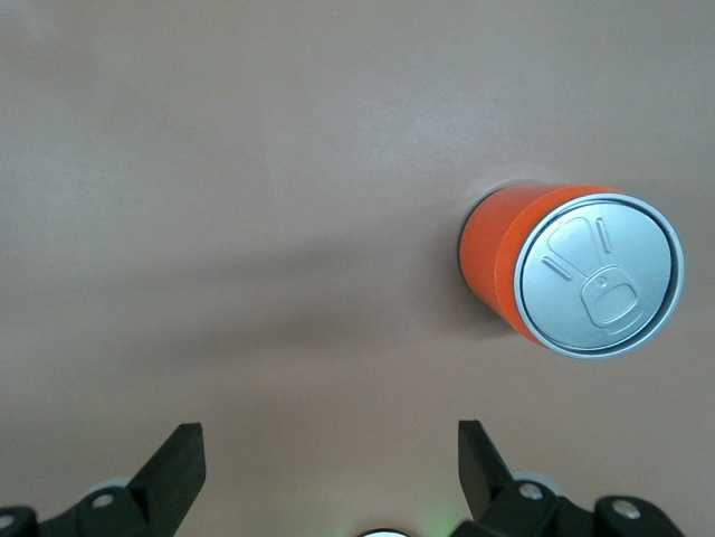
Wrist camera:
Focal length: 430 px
Of the point at (242, 433) and the point at (403, 65), which has the smaller depth? Answer in a sentence.
=> Of the point at (242, 433) and the point at (403, 65), the one in front from the camera's view is the point at (403, 65).
